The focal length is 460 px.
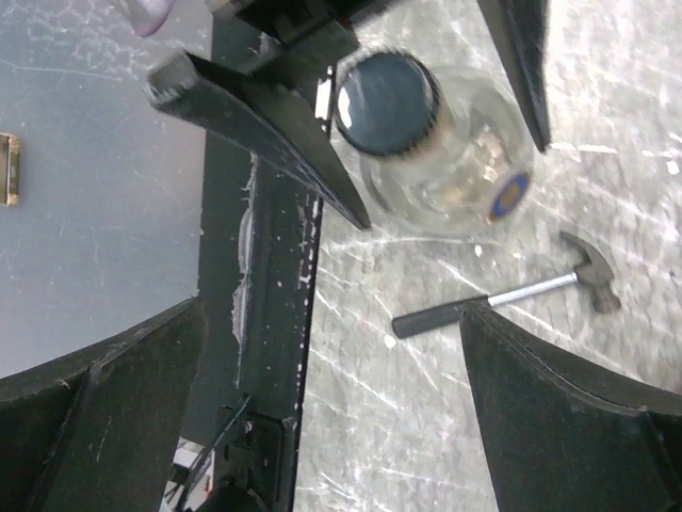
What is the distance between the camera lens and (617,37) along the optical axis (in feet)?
1.03

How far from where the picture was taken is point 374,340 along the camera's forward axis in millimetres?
399

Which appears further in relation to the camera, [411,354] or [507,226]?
[411,354]

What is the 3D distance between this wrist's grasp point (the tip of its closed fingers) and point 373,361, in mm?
264

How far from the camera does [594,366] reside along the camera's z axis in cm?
9.0

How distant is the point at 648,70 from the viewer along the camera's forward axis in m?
0.31

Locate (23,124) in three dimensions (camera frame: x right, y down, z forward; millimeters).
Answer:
(-349, -145, 508)

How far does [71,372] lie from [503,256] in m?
0.32

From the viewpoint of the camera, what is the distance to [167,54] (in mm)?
435

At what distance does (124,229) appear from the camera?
0.47 m

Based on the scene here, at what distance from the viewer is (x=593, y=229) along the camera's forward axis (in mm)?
333

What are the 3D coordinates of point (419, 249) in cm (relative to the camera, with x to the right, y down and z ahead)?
(6.4, -0.6, 37.8)

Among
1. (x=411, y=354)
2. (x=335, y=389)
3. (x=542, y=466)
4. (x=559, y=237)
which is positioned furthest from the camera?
(x=335, y=389)

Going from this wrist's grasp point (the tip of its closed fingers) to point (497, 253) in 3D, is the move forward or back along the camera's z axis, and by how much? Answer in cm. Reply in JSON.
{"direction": "forward", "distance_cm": 20.8}

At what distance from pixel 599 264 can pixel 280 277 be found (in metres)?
0.26

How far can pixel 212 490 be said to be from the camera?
0.46m

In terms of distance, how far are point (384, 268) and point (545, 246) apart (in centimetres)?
12.7

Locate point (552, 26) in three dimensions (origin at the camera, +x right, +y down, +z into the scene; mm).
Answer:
(153, -166, 328)

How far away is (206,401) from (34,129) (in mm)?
349

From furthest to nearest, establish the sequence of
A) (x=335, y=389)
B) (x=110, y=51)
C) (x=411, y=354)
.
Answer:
(x=110, y=51), (x=335, y=389), (x=411, y=354)

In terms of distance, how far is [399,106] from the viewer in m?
0.12

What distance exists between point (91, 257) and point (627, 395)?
52.4 centimetres

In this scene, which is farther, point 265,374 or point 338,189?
point 265,374

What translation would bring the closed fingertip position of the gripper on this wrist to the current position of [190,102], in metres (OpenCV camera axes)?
(-0.047, -0.069, 0.005)

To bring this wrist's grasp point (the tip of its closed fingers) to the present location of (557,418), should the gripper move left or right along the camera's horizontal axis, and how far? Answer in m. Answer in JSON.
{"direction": "right", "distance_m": 0.041}

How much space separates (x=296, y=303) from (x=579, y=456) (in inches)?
14.04

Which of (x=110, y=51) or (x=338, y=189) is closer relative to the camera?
(x=338, y=189)
